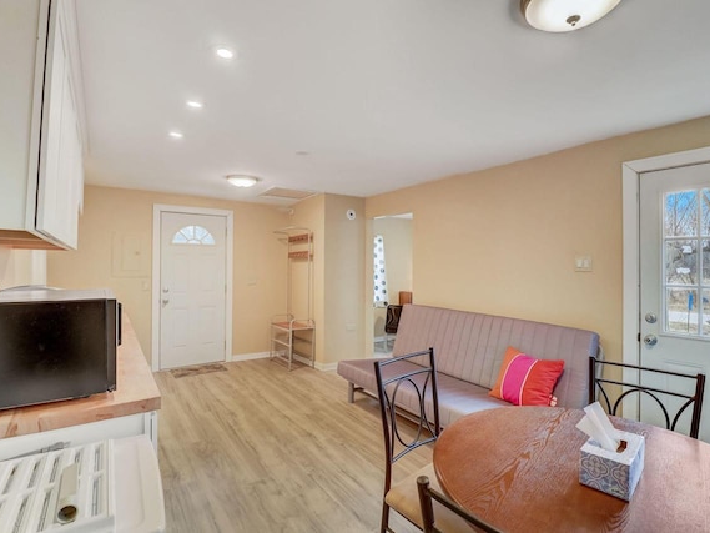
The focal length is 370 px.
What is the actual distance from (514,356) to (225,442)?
7.69 feet

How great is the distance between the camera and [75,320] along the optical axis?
130cm

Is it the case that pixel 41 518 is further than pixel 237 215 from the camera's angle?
No

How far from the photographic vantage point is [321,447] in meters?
2.83

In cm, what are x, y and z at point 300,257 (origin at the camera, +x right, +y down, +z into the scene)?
(-80, -13, 547)

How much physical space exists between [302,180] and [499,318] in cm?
253

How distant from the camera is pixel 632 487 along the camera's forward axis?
3.41 ft

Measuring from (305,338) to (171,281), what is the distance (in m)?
1.95

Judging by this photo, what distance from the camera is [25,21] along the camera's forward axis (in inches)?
40.4

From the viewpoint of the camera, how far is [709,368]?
224 cm

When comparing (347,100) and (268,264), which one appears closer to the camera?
(347,100)

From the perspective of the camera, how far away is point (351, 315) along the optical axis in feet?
16.7

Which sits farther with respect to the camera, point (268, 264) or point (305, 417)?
point (268, 264)

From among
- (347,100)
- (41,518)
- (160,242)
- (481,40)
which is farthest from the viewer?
(160,242)

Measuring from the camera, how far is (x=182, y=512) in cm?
210

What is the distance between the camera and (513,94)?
79.4 inches

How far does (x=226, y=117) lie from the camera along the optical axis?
2432 millimetres

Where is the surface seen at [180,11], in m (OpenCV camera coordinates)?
(-0.67, -0.98, 1.44)

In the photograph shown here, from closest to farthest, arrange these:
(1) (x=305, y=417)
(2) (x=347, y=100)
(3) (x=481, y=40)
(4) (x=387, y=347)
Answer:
(3) (x=481, y=40), (2) (x=347, y=100), (1) (x=305, y=417), (4) (x=387, y=347)

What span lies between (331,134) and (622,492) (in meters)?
2.50

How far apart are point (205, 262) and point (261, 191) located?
4.40 ft

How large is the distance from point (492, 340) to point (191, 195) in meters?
4.22

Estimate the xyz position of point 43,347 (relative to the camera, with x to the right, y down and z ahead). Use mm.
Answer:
(-1018, 265, 1241)
